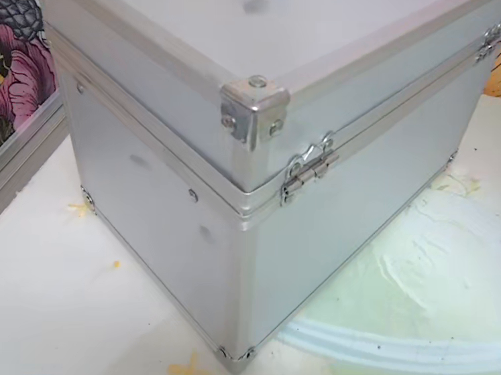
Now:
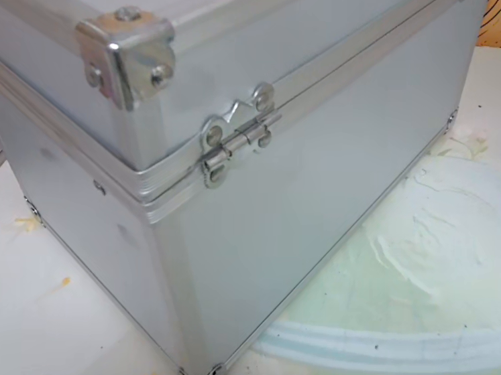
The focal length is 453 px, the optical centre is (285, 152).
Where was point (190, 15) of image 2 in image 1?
[300, 85]
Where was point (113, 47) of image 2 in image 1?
[253, 109]
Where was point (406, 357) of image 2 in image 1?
[402, 358]
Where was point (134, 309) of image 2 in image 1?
[184, 295]
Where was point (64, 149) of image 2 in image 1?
[165, 162]
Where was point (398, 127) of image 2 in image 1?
[411, 164]
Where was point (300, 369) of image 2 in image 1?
[315, 359]
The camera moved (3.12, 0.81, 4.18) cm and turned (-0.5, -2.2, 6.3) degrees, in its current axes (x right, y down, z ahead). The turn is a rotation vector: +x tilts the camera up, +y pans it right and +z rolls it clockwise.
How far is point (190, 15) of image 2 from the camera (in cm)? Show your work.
In image 1: (300, 85)
Lens distortion: small, but non-square pixels can throw off triangulation
Depth by eye ≈ 11.0 cm
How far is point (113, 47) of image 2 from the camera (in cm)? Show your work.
In image 1: (253, 109)
Lens distortion: small, but non-square pixels can throw off triangulation
Depth by eye ≈ 9.8 cm
